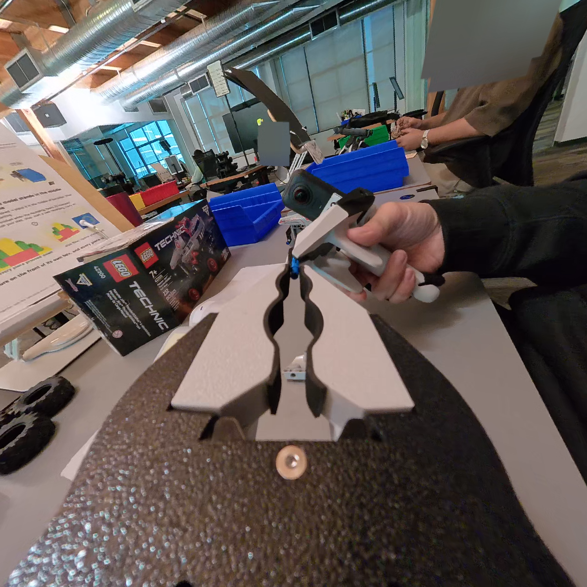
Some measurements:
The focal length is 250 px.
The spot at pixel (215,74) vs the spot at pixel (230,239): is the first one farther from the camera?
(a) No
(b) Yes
(b) Yes
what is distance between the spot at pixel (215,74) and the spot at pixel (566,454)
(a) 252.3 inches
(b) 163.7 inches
(b) 163.7 inches
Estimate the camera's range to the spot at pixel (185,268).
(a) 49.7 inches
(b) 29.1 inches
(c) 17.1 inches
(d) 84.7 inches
(c) 17.1 inches
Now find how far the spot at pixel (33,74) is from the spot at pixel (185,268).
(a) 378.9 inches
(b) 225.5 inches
(b) 225.5 inches
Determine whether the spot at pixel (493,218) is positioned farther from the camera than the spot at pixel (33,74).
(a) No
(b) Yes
(a) No
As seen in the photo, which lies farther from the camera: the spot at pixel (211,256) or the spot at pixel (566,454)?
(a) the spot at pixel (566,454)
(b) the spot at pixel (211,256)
(b) the spot at pixel (211,256)
